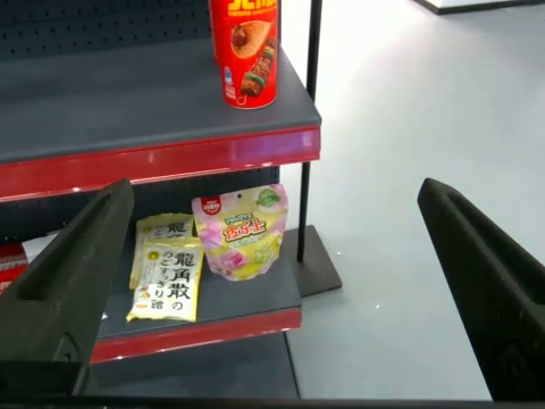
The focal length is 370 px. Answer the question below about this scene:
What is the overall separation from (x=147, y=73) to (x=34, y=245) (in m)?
0.473

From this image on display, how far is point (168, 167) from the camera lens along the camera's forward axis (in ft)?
1.360

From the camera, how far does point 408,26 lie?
9.417 ft

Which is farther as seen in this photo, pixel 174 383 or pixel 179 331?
pixel 174 383

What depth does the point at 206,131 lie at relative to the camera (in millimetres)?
415

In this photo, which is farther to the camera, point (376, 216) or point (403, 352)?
point (376, 216)

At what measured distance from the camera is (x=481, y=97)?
2.314 metres

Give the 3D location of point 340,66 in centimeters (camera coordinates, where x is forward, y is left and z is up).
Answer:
(248.2, -43.5, 90.5)

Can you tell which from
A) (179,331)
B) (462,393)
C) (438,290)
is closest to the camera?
(179,331)

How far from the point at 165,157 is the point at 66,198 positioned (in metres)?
0.535

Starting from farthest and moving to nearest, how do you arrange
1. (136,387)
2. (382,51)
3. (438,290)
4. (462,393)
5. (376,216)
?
(382,51), (376,216), (438,290), (462,393), (136,387)

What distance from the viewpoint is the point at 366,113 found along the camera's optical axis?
2.172 metres

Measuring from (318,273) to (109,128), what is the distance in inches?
45.19

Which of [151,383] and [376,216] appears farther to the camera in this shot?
[376,216]

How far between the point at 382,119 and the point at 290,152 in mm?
1843

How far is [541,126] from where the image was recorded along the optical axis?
2163mm

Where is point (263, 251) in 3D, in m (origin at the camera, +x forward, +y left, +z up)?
(0.776, 0.020, -0.098)

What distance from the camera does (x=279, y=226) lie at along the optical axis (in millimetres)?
741

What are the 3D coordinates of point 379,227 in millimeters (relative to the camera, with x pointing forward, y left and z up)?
(1647, -456, -101)

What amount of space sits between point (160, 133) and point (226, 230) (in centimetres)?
31.8

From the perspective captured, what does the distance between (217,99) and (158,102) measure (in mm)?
75

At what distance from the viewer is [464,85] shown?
2387 millimetres

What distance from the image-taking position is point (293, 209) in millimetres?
1701
